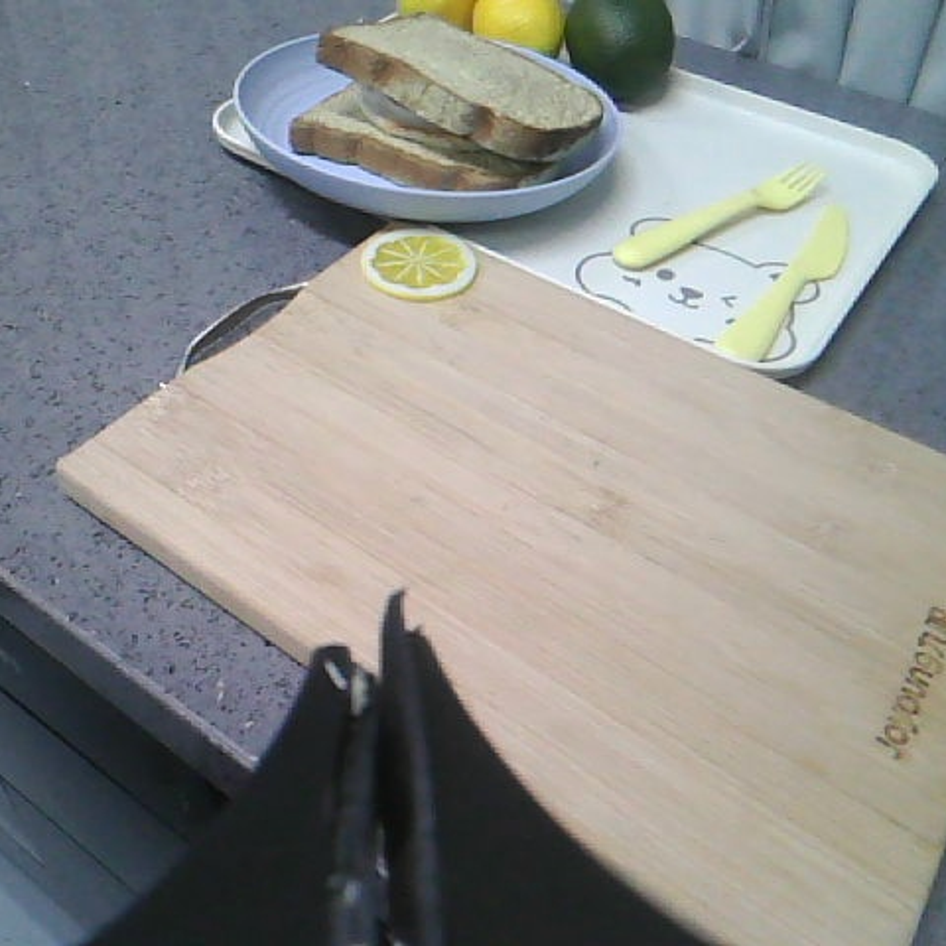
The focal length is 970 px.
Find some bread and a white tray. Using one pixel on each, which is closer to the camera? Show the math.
Bread: at (334, 129), depth ≈ 54.4 cm
White tray: at (710, 138), depth ≈ 61.6 cm
Comparison: 54.4 < 61.6
Closer: bread
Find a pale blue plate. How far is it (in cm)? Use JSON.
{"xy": [280, 83], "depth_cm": 59.6}
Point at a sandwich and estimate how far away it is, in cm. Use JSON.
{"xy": [448, 109], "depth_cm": 50.3}
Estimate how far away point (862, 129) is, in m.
0.643
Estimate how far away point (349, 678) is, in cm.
10.3
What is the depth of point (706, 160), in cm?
59.7
